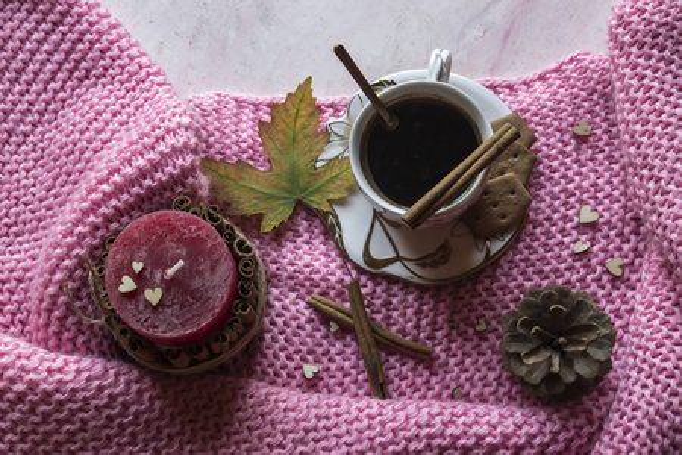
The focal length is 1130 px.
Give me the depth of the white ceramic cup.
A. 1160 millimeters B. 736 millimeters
B
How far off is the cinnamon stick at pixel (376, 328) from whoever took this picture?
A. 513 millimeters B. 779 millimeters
B
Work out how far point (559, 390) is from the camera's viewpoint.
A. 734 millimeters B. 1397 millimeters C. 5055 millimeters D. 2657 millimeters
A
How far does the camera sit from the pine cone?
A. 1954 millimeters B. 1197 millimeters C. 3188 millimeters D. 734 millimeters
D
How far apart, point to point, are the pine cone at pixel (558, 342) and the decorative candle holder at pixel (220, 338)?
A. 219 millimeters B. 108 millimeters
A
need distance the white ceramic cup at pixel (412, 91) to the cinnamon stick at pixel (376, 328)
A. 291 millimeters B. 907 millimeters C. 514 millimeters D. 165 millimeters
D
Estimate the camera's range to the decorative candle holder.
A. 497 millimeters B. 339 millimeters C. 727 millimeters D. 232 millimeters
C
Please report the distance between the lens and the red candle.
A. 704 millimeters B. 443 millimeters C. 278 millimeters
A
